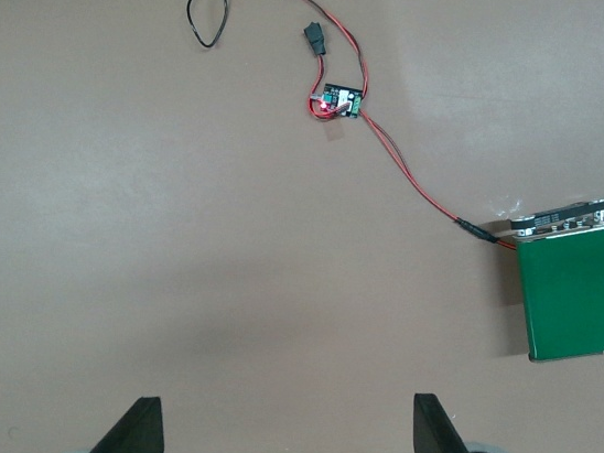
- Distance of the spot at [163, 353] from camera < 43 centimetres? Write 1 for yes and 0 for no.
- 0
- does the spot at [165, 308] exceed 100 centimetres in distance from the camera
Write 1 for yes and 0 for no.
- 0
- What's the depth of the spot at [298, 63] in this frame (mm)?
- The spot at [298, 63] sits about 559 millimetres away.
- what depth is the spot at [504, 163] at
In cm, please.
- It's 54.3 centimetres away.
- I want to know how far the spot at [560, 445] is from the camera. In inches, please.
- About 22.7 inches from the camera.
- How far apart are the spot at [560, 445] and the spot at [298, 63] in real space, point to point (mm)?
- Around 642 millimetres.
